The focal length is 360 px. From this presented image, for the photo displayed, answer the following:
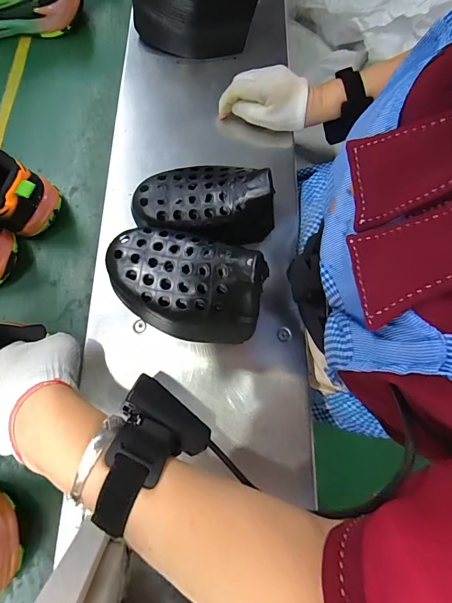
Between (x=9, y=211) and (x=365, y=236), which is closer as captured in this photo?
(x=365, y=236)

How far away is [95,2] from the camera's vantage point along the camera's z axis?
0.479m

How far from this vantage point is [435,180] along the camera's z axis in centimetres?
20.4

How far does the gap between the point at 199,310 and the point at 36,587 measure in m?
0.308

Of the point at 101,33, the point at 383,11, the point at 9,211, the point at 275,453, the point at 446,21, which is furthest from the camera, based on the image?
the point at 383,11

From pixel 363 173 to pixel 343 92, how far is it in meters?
0.245

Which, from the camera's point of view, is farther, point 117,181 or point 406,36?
point 406,36

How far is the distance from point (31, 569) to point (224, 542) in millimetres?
261

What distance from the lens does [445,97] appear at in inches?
8.22

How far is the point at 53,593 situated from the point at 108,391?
0.537 feet

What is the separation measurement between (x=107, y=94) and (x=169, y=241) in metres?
0.306

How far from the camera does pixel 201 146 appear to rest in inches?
17.41

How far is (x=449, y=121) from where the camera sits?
0.195m

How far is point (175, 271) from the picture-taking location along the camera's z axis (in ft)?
1.019

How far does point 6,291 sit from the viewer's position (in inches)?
16.03

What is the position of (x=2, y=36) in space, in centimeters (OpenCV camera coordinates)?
(-34.6, -40.9, 44.2)

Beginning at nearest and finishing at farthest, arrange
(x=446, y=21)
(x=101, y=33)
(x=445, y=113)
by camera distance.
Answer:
(x=445, y=113), (x=446, y=21), (x=101, y=33)

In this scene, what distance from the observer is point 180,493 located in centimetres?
23.9

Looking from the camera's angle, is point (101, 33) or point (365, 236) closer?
point (365, 236)

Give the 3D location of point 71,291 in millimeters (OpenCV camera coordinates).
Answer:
(-191, -16, 416)

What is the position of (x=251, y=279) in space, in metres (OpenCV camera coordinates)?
(0.017, -0.023, 0.292)

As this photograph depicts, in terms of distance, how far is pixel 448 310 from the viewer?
19.3cm

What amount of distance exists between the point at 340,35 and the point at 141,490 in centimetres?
81.9
